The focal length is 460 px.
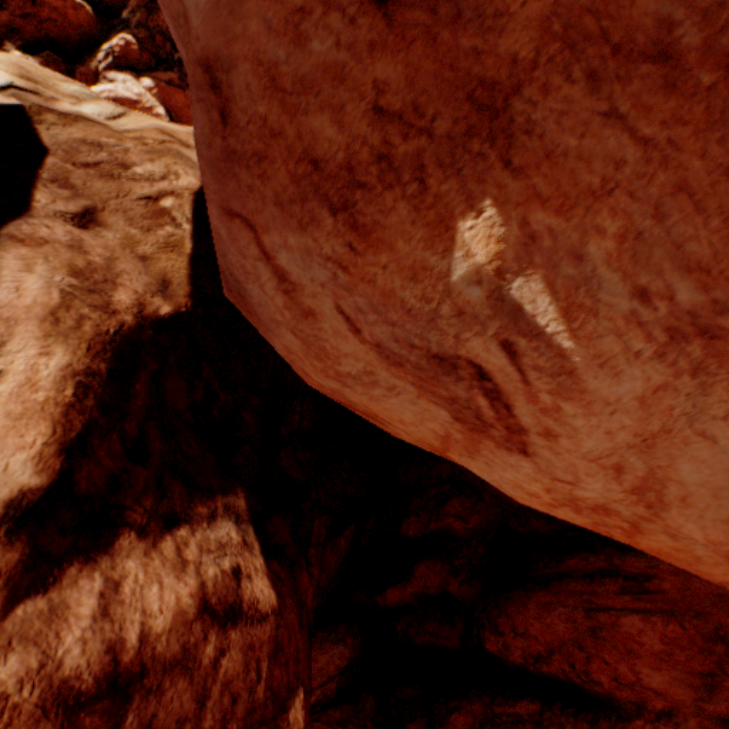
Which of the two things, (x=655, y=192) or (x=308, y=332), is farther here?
(x=308, y=332)

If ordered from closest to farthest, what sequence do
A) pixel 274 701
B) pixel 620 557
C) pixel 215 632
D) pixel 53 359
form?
pixel 53 359 → pixel 215 632 → pixel 274 701 → pixel 620 557

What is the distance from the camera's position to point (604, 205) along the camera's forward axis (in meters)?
2.79

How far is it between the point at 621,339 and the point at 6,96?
974 centimetres

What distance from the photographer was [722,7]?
246cm

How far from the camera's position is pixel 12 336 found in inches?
189

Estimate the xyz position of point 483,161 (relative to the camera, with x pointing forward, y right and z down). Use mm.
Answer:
(2899, 783, -1334)

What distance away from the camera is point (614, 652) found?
24.1ft

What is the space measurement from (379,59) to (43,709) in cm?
568

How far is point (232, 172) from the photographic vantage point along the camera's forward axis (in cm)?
419

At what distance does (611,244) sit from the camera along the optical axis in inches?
112

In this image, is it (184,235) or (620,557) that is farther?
(620,557)

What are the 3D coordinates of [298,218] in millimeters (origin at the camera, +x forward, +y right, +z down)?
(3762, -540, -1225)

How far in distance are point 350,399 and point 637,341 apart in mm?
2656

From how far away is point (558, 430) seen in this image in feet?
11.3

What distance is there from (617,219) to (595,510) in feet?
8.11

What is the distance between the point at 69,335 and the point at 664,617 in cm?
947

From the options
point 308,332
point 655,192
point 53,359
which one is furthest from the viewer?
point 53,359

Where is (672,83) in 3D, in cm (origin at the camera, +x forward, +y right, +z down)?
(258, 184, -168)

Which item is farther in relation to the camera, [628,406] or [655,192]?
[628,406]

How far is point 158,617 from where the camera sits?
5090 millimetres

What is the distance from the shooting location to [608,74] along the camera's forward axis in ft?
8.61

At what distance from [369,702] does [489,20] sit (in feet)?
48.3
